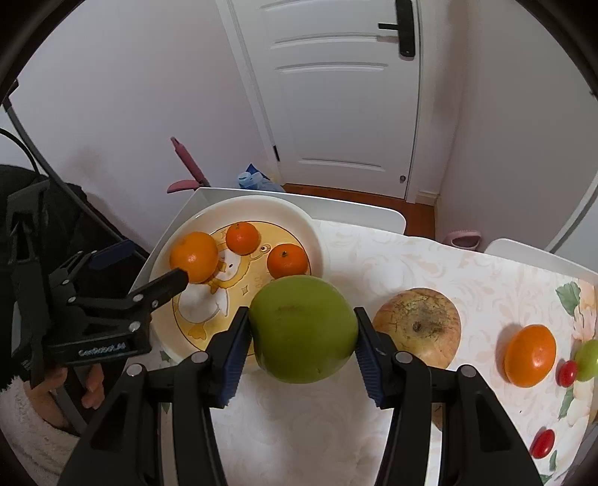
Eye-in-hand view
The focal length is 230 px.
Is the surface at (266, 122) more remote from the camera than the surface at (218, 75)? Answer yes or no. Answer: yes
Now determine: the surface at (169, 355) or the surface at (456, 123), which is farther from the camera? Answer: surface at (456, 123)
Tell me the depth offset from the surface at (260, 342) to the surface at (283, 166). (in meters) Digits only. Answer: 1.228
